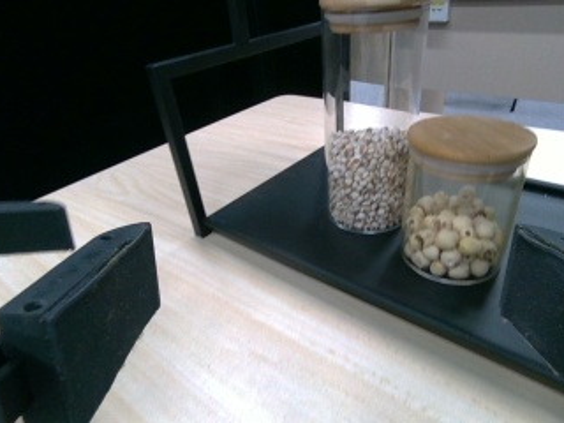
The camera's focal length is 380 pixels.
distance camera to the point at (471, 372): 8.2 in
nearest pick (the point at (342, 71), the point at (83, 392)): the point at (83, 392)
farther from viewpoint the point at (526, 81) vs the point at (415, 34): the point at (526, 81)
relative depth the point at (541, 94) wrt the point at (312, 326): 53.0 in
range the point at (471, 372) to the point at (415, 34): 8.0 in
